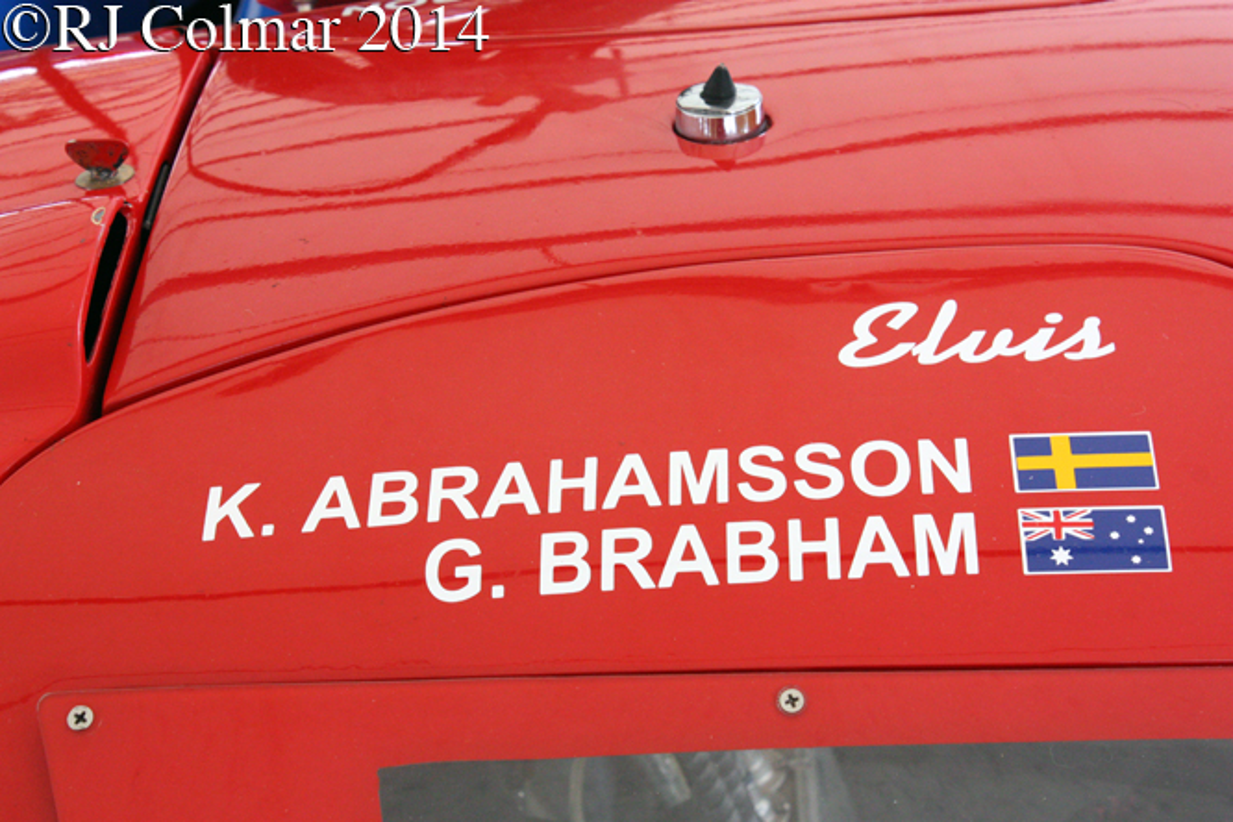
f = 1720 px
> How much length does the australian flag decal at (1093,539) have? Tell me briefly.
It comes to about 0.062 meters.
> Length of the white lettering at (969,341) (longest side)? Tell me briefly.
I'd guess 0.116 meters.
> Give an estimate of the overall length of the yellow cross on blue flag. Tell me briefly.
close to 0.058 meters
